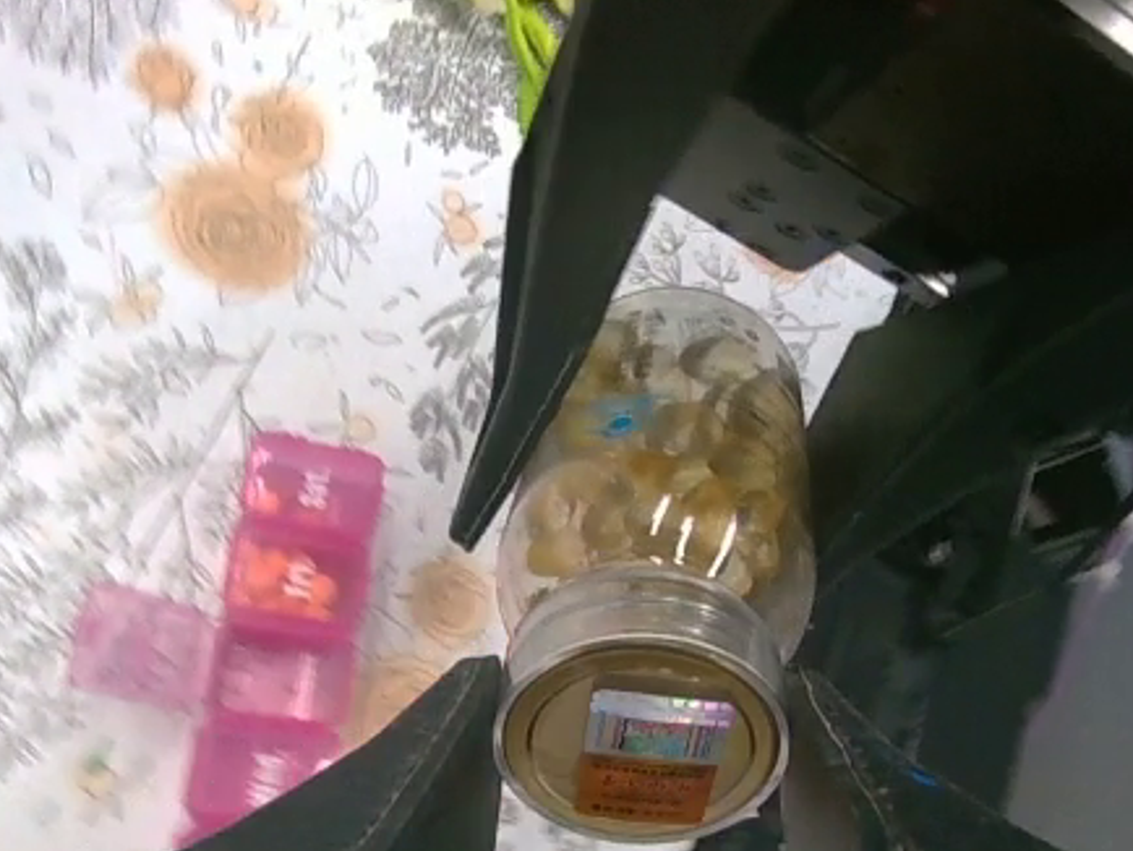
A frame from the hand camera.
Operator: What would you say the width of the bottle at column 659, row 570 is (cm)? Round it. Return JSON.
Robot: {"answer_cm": 5}
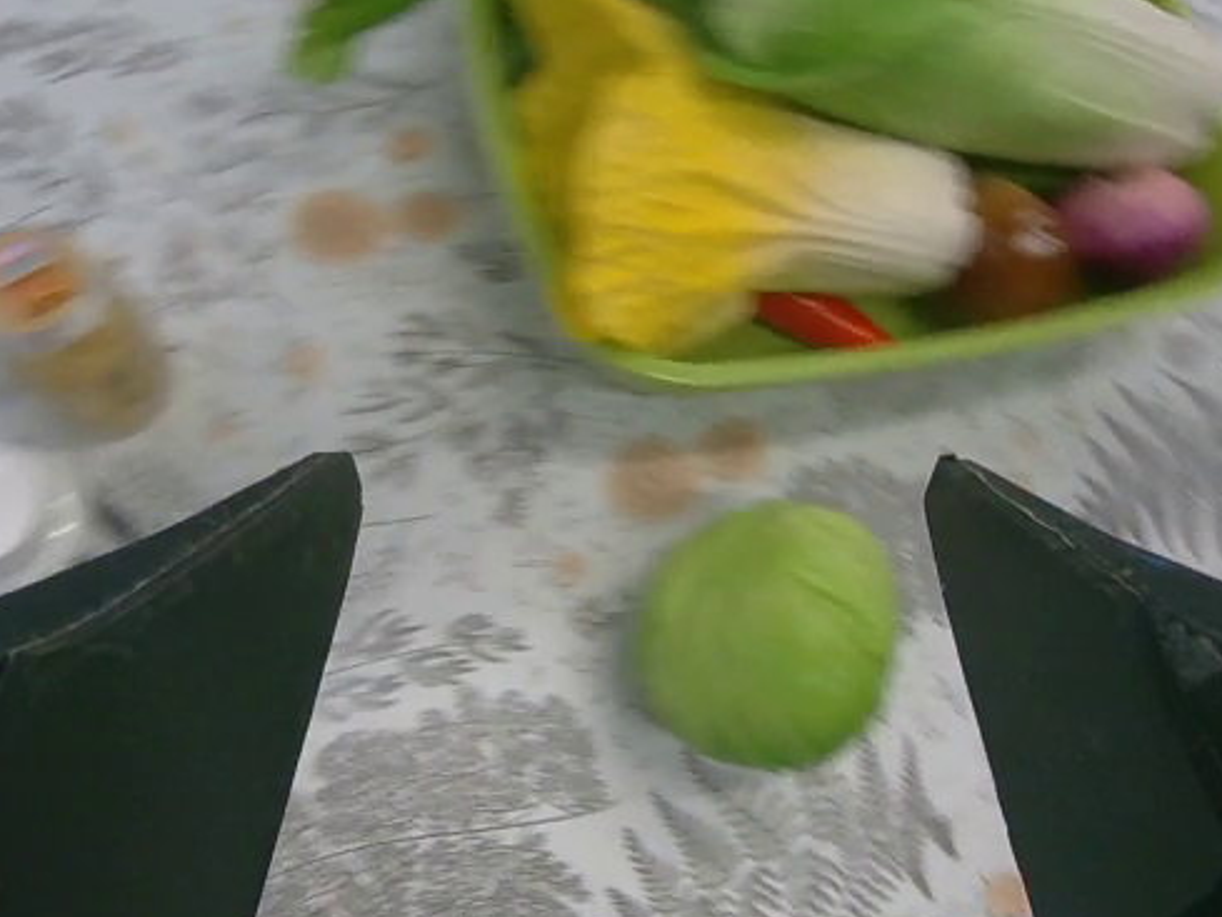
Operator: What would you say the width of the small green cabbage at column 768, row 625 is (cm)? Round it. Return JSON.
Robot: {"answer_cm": 9}
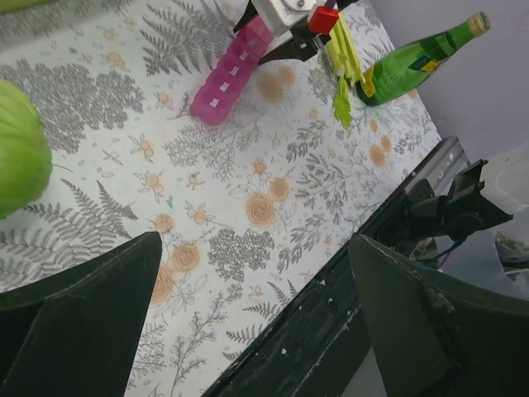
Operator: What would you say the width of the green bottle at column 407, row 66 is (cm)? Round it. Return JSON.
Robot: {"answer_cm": 5}
